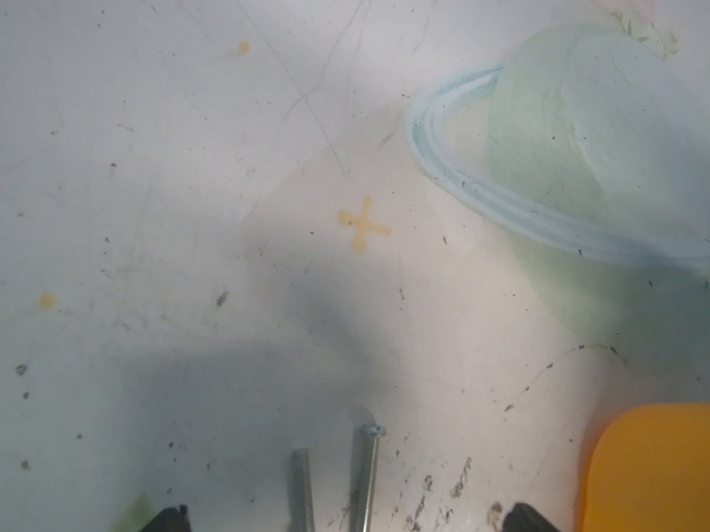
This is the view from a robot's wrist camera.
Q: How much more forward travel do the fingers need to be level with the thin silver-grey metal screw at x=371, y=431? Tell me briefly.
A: 0.038 meters or so.
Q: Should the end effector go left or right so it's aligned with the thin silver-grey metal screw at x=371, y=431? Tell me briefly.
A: Right.
